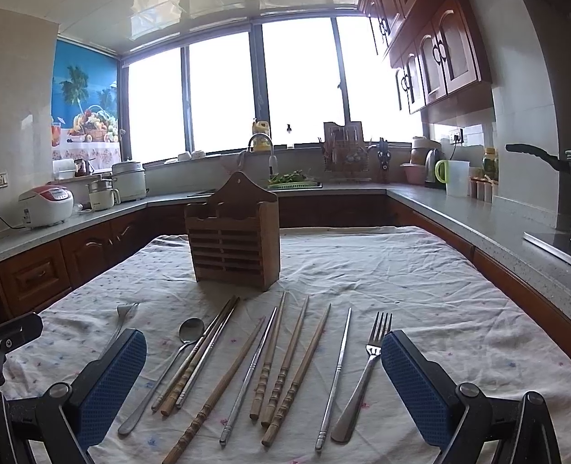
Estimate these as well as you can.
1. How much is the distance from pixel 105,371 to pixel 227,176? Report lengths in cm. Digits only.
205.4
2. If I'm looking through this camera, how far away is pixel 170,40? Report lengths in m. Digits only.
1.972
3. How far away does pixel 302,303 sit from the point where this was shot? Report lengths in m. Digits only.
0.384
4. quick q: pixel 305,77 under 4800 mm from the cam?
Yes
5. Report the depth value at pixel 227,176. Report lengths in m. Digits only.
2.034
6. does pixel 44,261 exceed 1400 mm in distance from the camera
No
